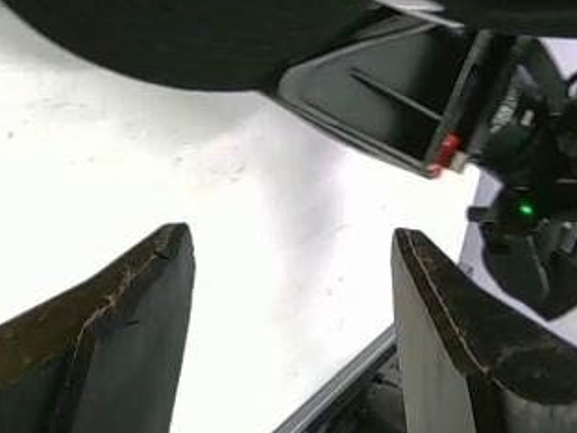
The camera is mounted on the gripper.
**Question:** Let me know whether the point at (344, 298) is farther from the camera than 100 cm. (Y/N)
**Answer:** N

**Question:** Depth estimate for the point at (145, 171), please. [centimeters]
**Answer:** The point at (145, 171) sits about 33.6 cm away.

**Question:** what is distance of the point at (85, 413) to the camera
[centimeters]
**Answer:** Somewhere near 8.6 cm.

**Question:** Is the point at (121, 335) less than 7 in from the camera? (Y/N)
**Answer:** Y

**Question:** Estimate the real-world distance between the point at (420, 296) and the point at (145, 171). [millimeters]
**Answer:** My estimate is 247 mm.

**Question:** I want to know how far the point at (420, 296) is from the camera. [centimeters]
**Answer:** Maybe 10.5 cm.

